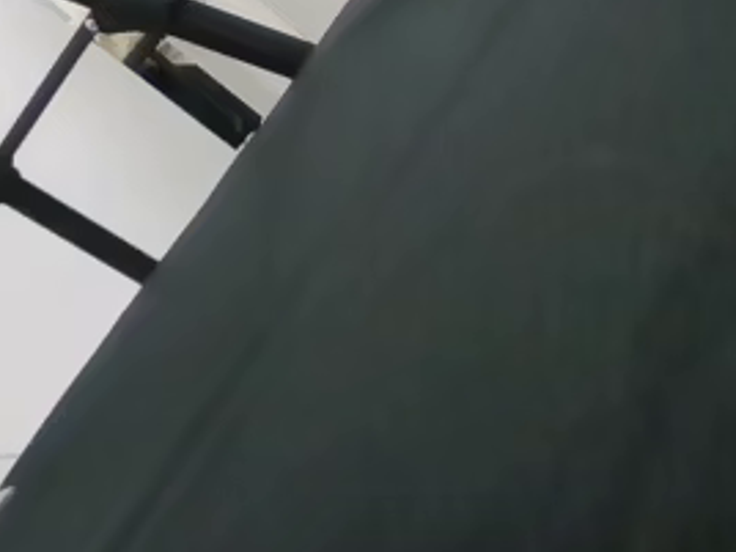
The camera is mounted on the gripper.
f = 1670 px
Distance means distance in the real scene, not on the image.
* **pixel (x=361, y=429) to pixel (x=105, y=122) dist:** 252.6 cm
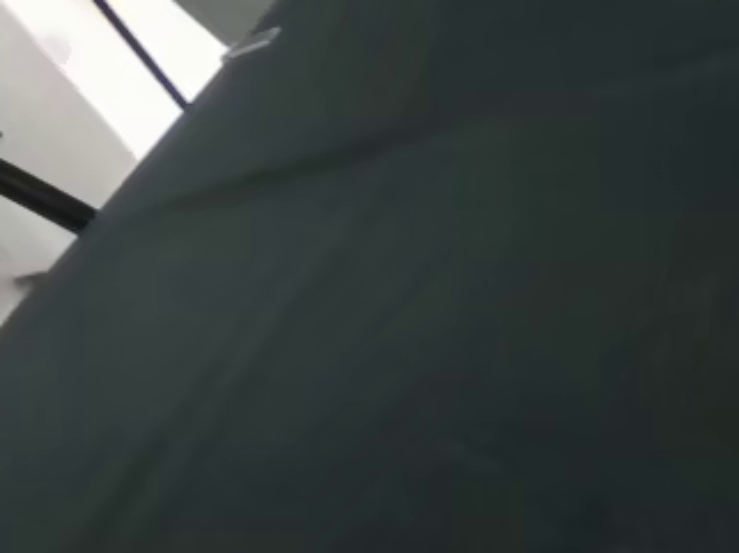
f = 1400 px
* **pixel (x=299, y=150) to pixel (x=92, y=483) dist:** 23.0 cm
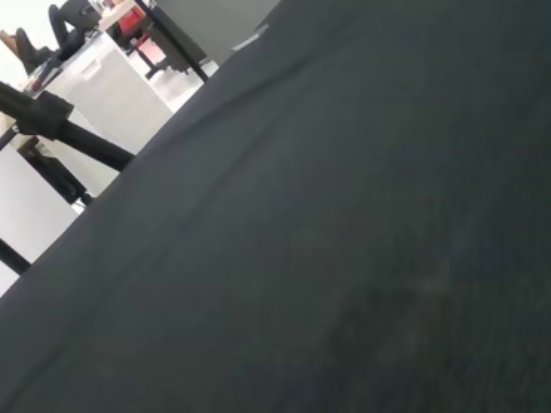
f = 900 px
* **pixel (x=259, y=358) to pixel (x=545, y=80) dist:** 13.0 cm
